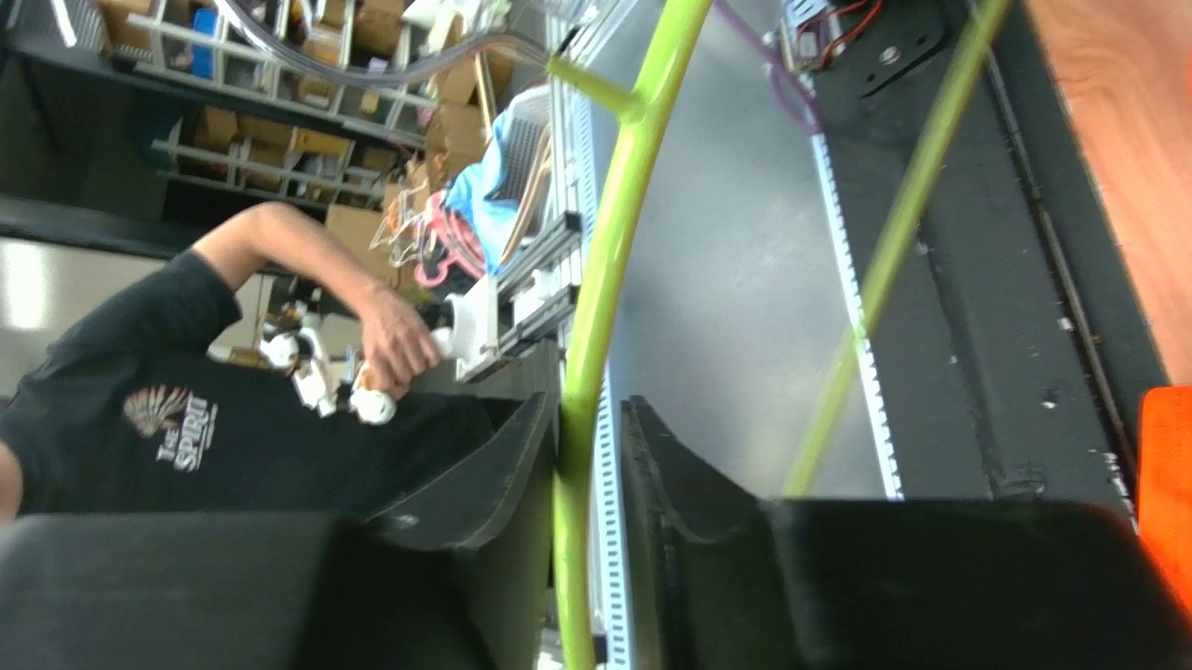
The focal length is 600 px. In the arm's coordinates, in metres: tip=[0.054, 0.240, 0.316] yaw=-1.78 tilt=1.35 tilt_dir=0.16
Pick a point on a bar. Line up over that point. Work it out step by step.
Bar: at (616, 251)
Where the gripper would land: (1099, 446)
Error right in the image ~ 0.040 m (as if seen from straight overhead; perspective puts the point's pixel left of the landing spot)
Error up in the image ~ 0.022 m
Image right, in the arm's axes = (cos(yaw), sin(yaw)) = (cos(-1.78), sin(-1.78)) = (-0.208, -0.978)
Image up, in the arm's axes = (-sin(yaw), cos(yaw)) = (0.978, -0.208)
Move = error right * image right + error up * image up = 0.040 * (-0.208, -0.978) + 0.022 * (0.978, -0.208) = (0.013, -0.044) m
New position = tip + move = (0.054, 0.240) + (0.013, -0.044) = (0.067, 0.196) m
Length of the move = sqrt(0.013**2 + (-0.044)**2) = 0.046 m
Lined up before moving (within 0.02 m)? 0.046 >= 0.02, so no
